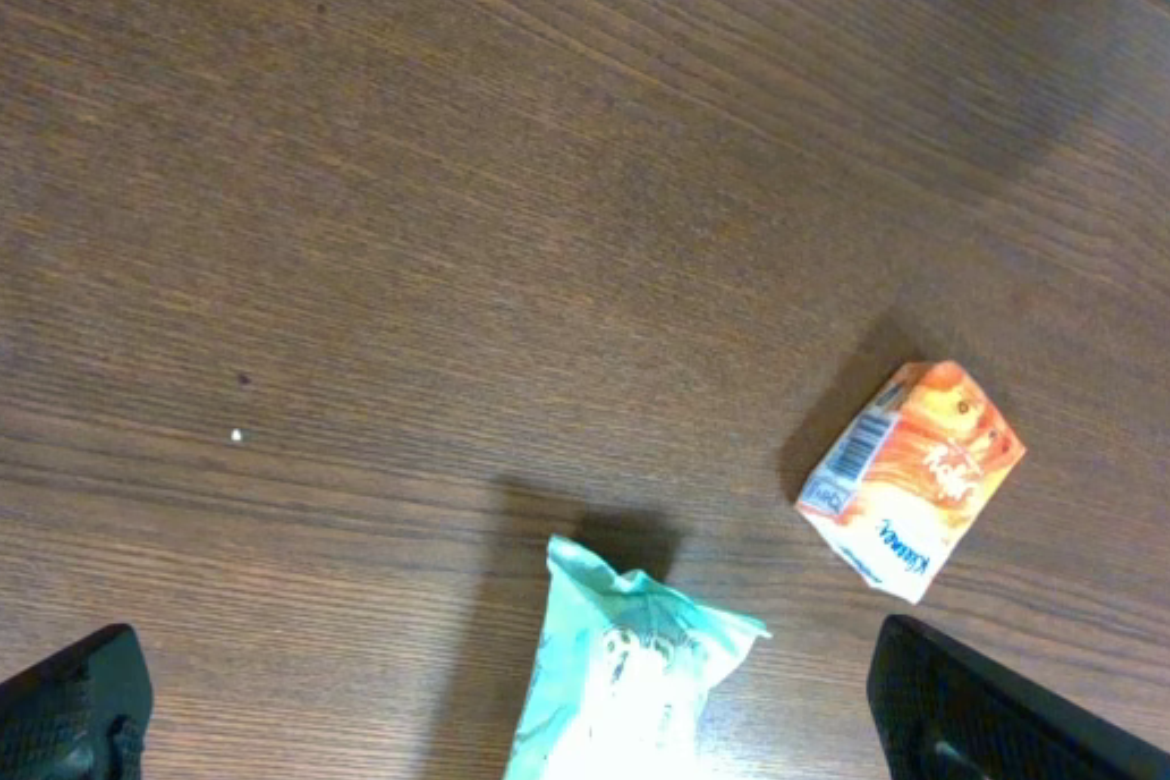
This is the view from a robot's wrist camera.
- length estimate for the packet at <928, 450>: 8.0 centimetres
- true width of the packet at <928, 450>: 5.7 centimetres
- measured depth of the packet at <928, 450>: 26.0 centimetres
